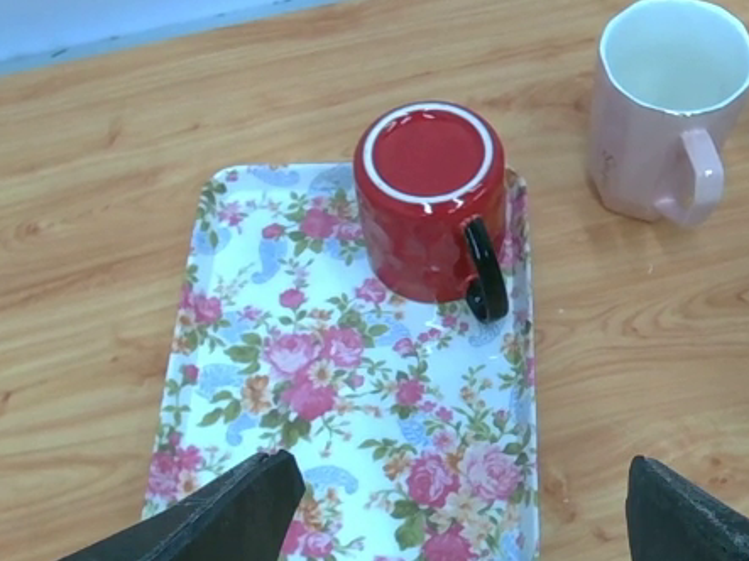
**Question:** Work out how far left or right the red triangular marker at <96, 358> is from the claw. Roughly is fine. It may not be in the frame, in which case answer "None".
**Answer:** None

